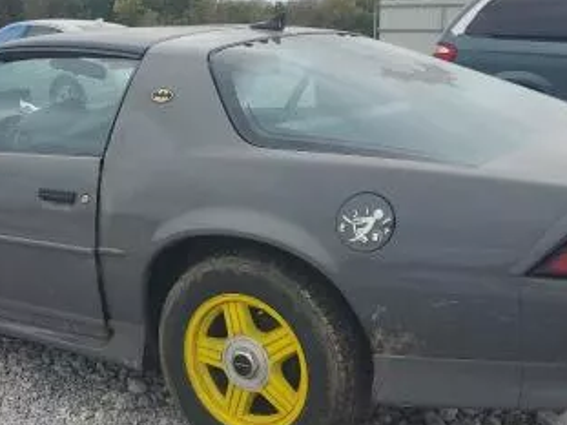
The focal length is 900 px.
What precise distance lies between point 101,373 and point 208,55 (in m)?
1.34

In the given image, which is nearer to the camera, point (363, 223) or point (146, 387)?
point (363, 223)

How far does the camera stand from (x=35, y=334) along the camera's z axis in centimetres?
317

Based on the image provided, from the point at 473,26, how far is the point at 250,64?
4905 millimetres

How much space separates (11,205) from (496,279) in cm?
168

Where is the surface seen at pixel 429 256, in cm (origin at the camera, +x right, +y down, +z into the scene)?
(38, 12, 240)

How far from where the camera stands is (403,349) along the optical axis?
97.9 inches

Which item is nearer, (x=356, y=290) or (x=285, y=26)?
(x=356, y=290)

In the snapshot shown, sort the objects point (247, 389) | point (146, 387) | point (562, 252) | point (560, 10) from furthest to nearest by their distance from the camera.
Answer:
point (560, 10)
point (146, 387)
point (247, 389)
point (562, 252)

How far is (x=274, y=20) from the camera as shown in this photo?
3.59 m

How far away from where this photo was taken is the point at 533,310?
2334mm

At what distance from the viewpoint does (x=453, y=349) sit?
2437mm

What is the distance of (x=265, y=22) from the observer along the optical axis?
3566mm

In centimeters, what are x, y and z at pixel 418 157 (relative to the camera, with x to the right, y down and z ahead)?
(37, -15, 255)

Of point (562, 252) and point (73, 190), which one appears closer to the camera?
point (562, 252)

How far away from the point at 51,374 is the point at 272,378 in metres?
1.18

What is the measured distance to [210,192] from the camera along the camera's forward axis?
2.71 m

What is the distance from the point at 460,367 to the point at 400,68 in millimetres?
1273

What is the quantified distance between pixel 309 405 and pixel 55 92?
150 centimetres

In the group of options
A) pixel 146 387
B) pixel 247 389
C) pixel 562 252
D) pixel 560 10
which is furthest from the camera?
pixel 560 10

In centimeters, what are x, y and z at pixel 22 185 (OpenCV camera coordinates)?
(-90, -10, 308)

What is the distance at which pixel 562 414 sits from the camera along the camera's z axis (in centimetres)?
312

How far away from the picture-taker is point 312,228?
254 centimetres
